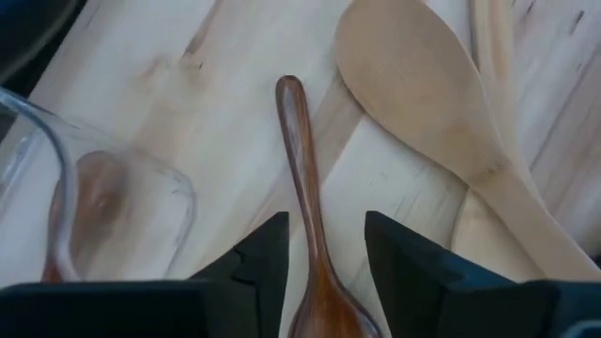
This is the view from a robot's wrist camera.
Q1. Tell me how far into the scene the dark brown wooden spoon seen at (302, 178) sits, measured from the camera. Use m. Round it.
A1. 0.18 m, roughly.

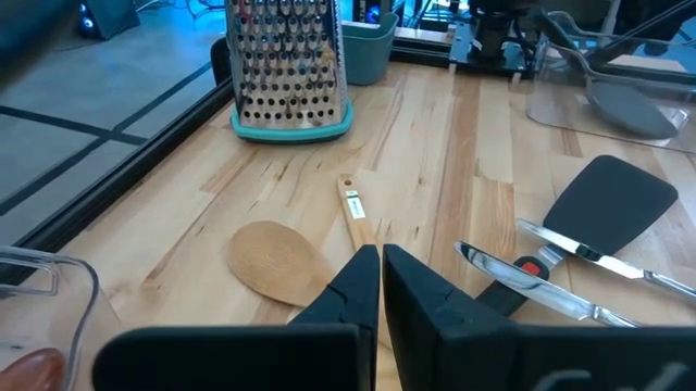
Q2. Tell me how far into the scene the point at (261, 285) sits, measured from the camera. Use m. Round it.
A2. 0.29 m, roughly.

